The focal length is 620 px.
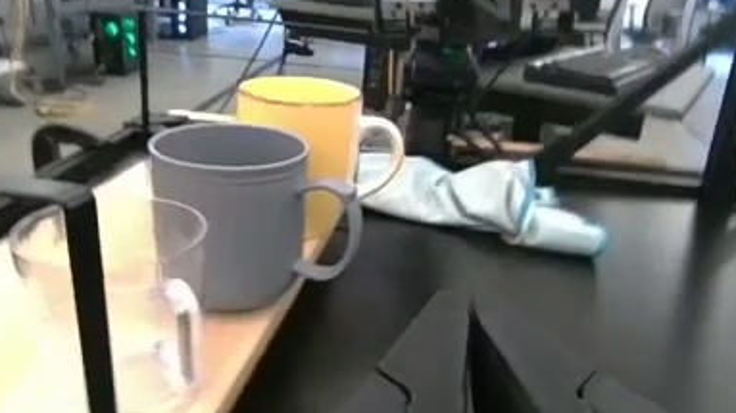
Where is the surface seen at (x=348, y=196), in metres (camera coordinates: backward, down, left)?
(-0.349, -0.005, 0.010)

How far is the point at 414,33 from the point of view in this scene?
567mm

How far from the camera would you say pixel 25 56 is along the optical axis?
4.06 m

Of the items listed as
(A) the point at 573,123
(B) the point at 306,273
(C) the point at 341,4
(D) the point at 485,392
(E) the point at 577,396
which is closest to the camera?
(E) the point at 577,396

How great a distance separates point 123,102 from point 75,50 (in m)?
0.79

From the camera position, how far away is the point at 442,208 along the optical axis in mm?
615

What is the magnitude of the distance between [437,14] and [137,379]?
409 mm

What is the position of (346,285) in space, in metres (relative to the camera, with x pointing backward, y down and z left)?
(-0.489, 0.062, 0.015)

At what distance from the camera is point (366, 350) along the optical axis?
410 millimetres

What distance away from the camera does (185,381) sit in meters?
0.23

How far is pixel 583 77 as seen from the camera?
99.0 cm

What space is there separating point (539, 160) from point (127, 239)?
57.2 centimetres

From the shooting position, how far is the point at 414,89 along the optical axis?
2.402ft

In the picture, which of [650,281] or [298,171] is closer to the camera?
[298,171]

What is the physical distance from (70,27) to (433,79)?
4258 mm

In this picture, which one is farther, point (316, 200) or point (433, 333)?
point (316, 200)

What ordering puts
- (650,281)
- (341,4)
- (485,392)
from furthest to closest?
(341,4) > (650,281) > (485,392)

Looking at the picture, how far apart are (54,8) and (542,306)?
433.9 centimetres

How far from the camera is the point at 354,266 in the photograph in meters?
0.52

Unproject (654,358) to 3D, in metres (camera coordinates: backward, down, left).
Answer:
(-0.416, 0.105, -0.199)

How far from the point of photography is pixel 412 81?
0.73 m

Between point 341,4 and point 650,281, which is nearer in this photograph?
point 650,281

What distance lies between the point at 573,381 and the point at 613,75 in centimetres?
102.0
